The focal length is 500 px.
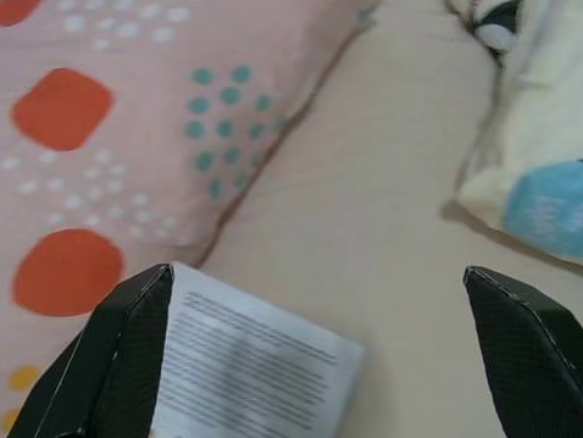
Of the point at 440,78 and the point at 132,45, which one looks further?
the point at 440,78

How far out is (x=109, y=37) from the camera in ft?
1.150

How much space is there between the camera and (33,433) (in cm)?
6.5

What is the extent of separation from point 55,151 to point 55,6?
12.7 centimetres

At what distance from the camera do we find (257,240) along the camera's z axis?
399 millimetres

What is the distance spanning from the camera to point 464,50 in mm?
481

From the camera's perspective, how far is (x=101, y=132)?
32.7cm

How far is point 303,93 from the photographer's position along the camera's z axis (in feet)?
1.384

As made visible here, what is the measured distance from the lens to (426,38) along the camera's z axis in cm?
49.4

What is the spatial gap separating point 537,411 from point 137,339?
69mm

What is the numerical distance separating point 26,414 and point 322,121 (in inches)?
15.97

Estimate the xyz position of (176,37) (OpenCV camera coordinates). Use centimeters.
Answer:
(-8.3, -13.2, 35.5)

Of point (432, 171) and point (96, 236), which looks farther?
point (432, 171)

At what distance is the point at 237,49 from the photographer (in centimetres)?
36.8

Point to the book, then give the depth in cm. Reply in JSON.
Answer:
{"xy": [242, 399], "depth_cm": 32.6}

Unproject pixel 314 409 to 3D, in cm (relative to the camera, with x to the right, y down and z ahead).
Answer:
(1.5, 12.6, 32.9)
